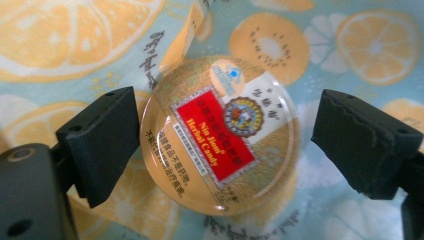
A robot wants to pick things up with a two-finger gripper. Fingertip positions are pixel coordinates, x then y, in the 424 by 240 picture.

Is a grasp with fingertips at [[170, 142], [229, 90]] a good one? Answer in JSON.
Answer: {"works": false, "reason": "too_narrow"}

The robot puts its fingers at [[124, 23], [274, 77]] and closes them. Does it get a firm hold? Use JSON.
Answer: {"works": false, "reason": "slips"}

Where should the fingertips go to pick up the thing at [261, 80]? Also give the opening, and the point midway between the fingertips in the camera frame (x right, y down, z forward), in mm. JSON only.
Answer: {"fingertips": [[137, 103], [303, 167]], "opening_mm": 90, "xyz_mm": [3, 8, 110]}

